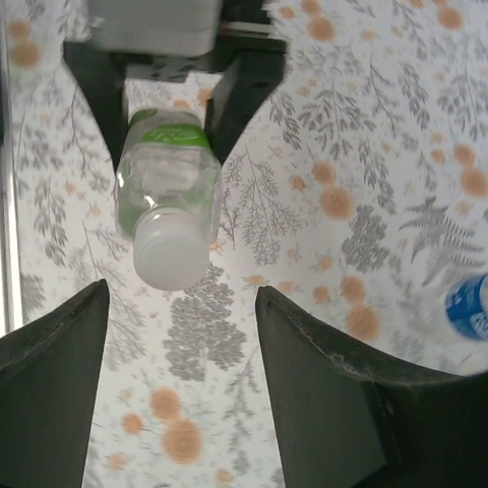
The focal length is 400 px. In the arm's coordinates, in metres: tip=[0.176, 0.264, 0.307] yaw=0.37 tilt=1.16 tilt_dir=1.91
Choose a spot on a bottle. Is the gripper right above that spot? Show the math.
Bottle: pixel (168, 182)
Spot straight below the gripper: (161, 339)
Error right in the image ≈ -0.005 m
Error up in the image ≈ 0.059 m
Image right, in the arm's axes = (cos(yaw), sin(yaw)) = (cos(0.37), sin(0.37)) = (0.932, 0.362)
Image up, in the arm's axes = (-sin(yaw), cos(yaw)) = (-0.362, 0.932)
Move = error right * image right + error up * image up = -0.005 * (0.932, 0.362) + 0.059 * (-0.362, 0.932) = (-0.026, 0.053) m
Goal = tip + move = (0.176, 0.264) + (-0.026, 0.053) = (0.150, 0.317) m
Length of the move = sqrt((-0.026)^2 + 0.053^2) = 0.059 m
Lined up (within 0.02 m)? 0.059 >= 0.02, so no
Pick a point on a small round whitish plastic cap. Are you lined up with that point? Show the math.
Small round whitish plastic cap: pixel (170, 241)
Spot straight below the gripper: (161, 339)
Error right in the image ≈ -0.004 m
Error up in the image ≈ 0.023 m
Image right, in the arm's axes = (cos(yaw), sin(yaw)) = (cos(0.37), sin(0.37)) = (0.932, 0.362)
Image up, in the arm's axes = (-sin(yaw), cos(yaw)) = (-0.362, 0.932)
Move = error right * image right + error up * image up = -0.004 * (0.932, 0.362) + 0.023 * (-0.362, 0.932) = (-0.012, 0.020) m
Goal = tip + move = (0.176, 0.264) + (-0.012, 0.020) = (0.164, 0.284) m
Length of the move = sqrt((-0.012)^2 + 0.020^2) = 0.023 m
Lined up (within 0.02 m)? 0.023 >= 0.02, so no
